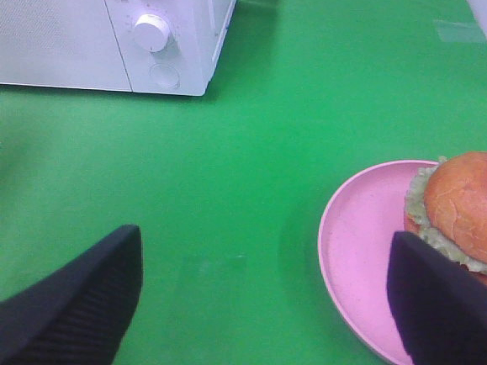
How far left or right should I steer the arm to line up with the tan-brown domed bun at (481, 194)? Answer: 16.6 centimetres to the right to line up with the tan-brown domed bun at (481, 194).
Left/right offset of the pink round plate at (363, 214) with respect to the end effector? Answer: About 9.8 centimetres to the right.
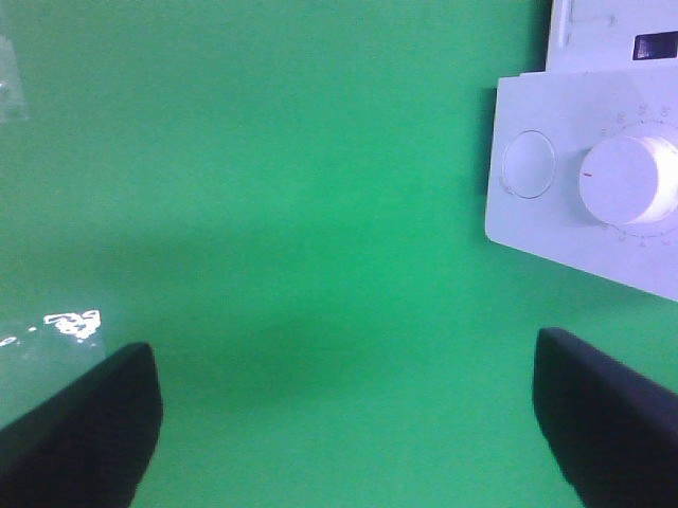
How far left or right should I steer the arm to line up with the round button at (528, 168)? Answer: 10.0 centimetres to the right to line up with the round button at (528, 168).
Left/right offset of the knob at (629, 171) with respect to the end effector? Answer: About 11.6 centimetres to the right.
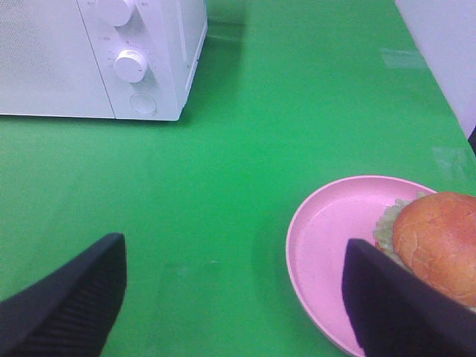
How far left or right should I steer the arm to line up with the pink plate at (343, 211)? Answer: 12.4 centimetres to the right to line up with the pink plate at (343, 211).
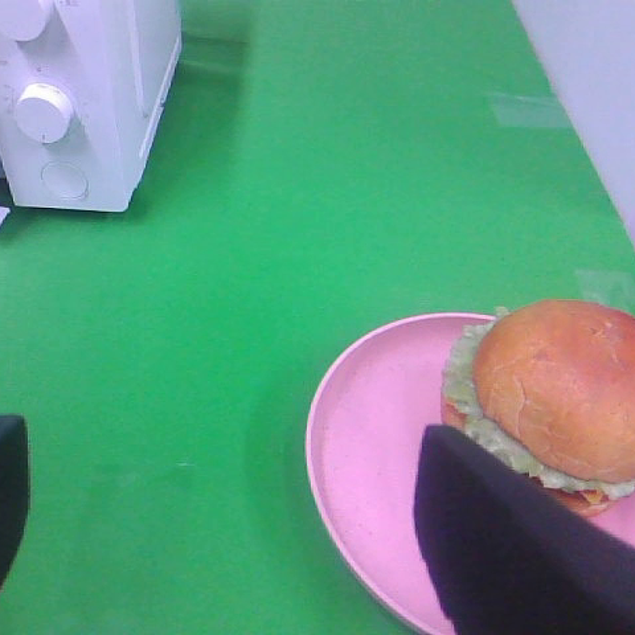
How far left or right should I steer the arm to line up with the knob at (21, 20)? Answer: 11.7 centimetres to the left to line up with the knob at (21, 20).
